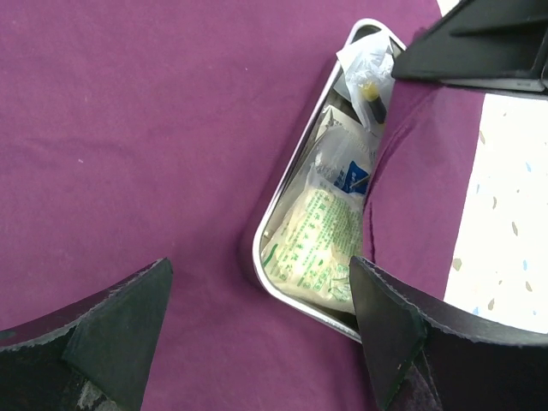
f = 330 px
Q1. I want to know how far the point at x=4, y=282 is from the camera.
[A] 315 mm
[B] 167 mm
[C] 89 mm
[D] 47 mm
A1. [B]

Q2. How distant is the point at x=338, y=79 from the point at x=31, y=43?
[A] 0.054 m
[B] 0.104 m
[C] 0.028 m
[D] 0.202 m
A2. [D]

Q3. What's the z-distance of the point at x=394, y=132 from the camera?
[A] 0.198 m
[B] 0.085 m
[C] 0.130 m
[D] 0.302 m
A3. [A]

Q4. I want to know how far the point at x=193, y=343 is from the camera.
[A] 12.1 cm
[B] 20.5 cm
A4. [B]

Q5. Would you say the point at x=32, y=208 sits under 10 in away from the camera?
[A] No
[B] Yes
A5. [B]

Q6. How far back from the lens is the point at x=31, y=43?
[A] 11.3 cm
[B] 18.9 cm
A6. [B]

